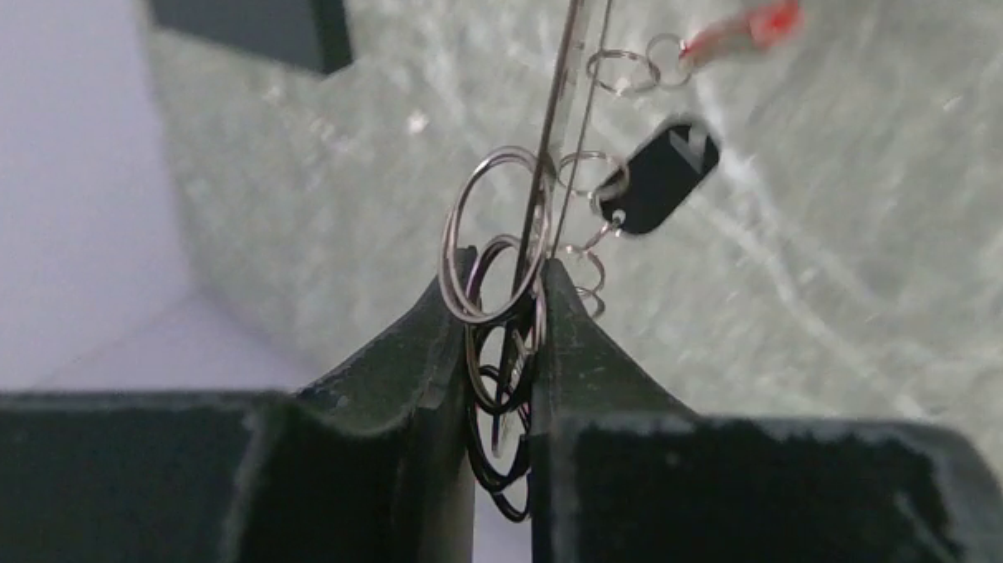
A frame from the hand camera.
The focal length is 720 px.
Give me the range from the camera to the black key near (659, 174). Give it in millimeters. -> Looks like 321 mm.
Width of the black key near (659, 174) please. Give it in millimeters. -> Something like 31 mm.
